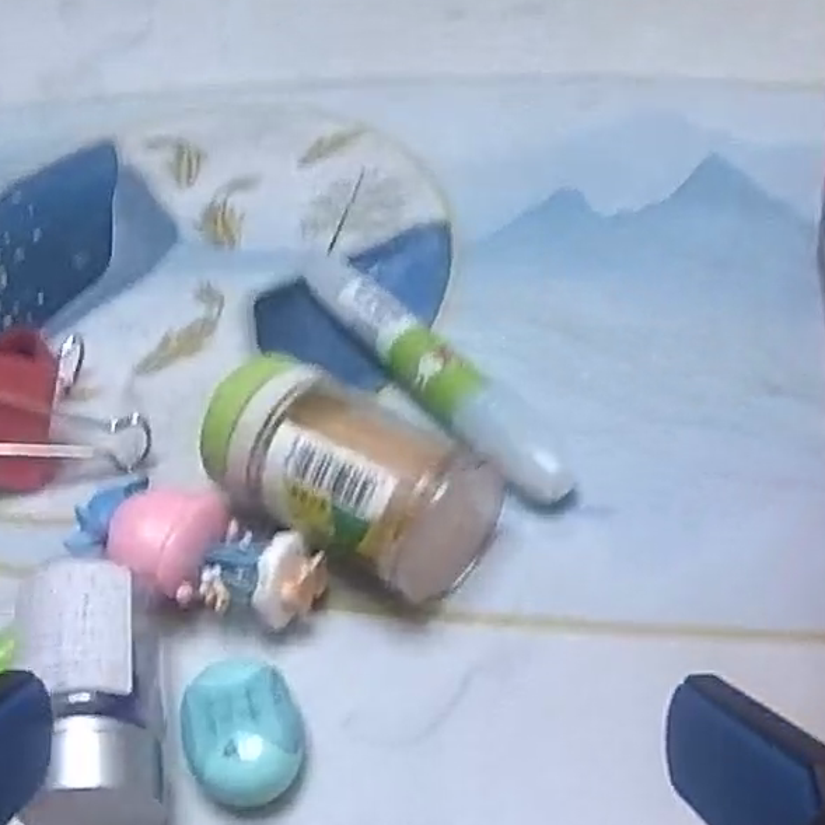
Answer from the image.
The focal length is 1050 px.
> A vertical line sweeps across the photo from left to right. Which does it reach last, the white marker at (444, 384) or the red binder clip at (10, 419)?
the white marker
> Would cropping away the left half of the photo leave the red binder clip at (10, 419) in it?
no
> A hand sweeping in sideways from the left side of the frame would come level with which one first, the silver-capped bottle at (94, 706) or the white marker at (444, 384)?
the silver-capped bottle
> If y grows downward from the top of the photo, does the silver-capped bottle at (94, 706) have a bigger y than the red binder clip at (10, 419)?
yes
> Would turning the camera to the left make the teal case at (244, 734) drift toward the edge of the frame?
no
